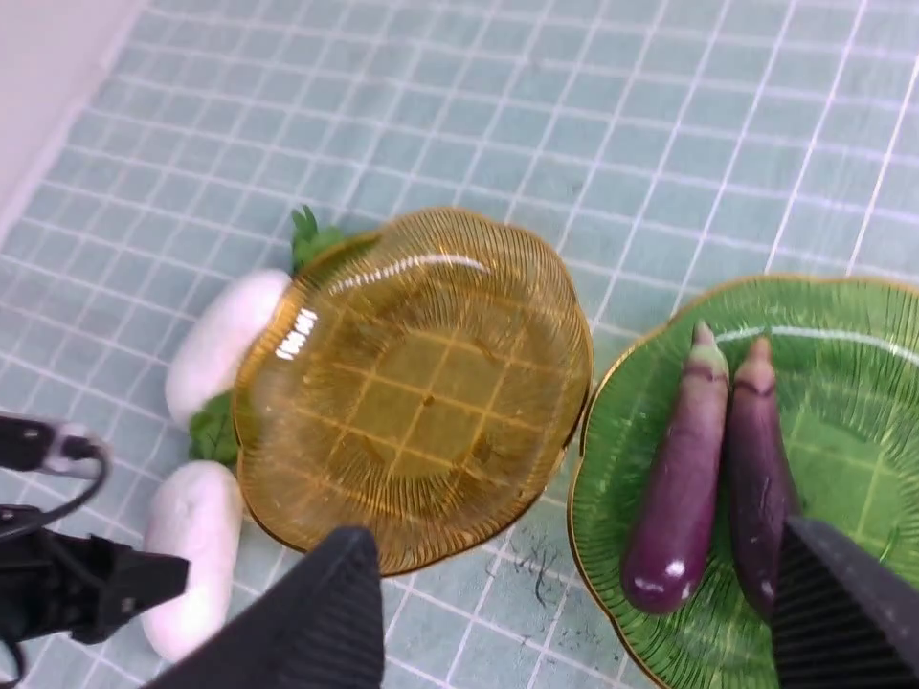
the eggplant near (669, 537) est. width:
1.4 inches.
depth of the amber plate near (414, 374):
23.6 inches.
the eggplant near (669, 537) major axis length:
5.9 inches.
